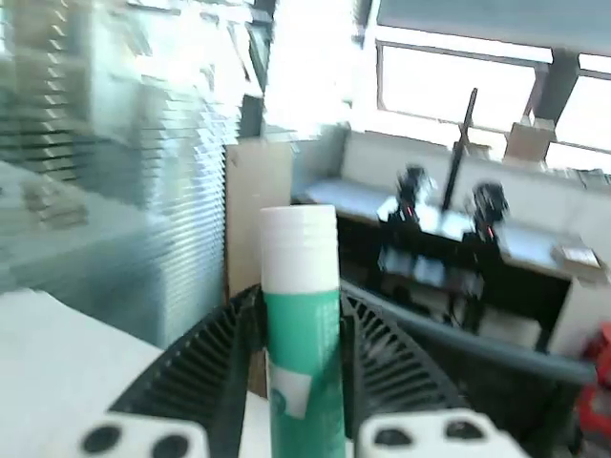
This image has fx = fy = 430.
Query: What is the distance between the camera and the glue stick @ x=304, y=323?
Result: About 120 mm.
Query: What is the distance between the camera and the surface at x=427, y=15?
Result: About 1589 mm.
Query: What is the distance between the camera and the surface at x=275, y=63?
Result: About 1233 mm.
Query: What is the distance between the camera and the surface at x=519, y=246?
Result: About 1403 mm.
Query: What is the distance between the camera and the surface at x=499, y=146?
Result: About 1631 mm.
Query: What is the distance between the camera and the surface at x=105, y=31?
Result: About 775 mm.
